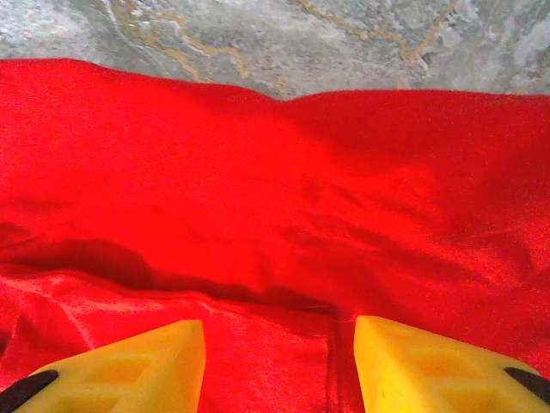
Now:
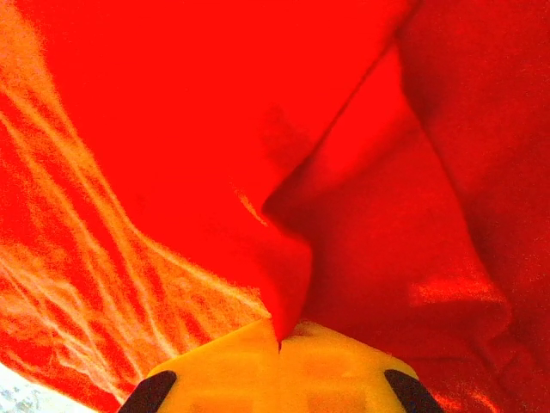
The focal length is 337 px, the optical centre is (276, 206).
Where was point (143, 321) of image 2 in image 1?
out of view
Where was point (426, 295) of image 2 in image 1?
out of view
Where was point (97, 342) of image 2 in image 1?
out of view
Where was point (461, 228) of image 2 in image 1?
out of view
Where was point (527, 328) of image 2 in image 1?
out of view
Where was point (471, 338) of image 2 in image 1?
out of view
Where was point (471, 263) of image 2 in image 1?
out of view
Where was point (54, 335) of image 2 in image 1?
out of view
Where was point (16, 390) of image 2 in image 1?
out of view
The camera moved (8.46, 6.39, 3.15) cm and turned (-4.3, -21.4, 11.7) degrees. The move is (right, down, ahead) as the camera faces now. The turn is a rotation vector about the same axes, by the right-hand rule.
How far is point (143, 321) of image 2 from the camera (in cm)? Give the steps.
Match in image 1: out of view, so can't triangulate
Depth by eye ≈ 15.2 cm
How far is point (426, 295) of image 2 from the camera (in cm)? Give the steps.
Match in image 1: out of view, so can't triangulate
Depth by eye ≈ 8.8 cm
